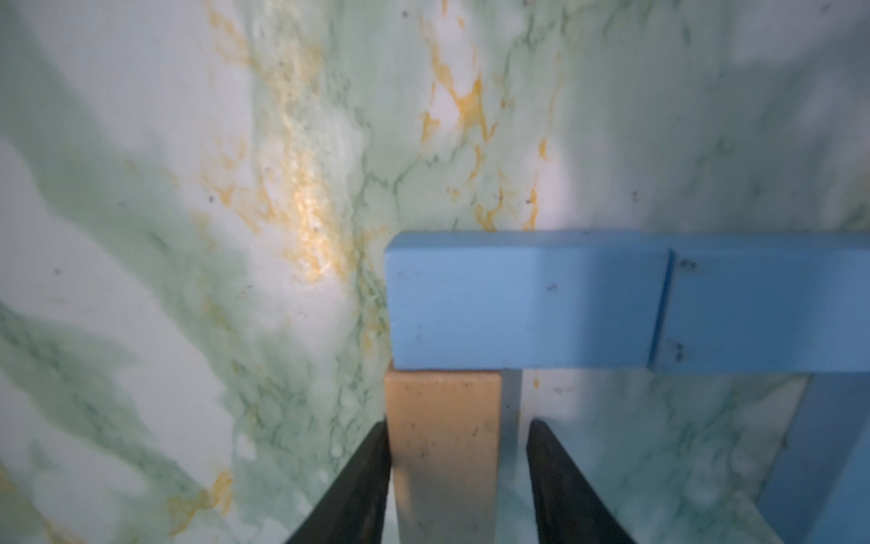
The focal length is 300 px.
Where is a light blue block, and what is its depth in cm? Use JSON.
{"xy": [496, 299], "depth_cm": 6.8}
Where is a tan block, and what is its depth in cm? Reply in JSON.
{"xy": [442, 406], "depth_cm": 7.5}
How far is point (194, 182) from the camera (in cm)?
7.7
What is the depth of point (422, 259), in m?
0.066
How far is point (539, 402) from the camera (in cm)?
9.5
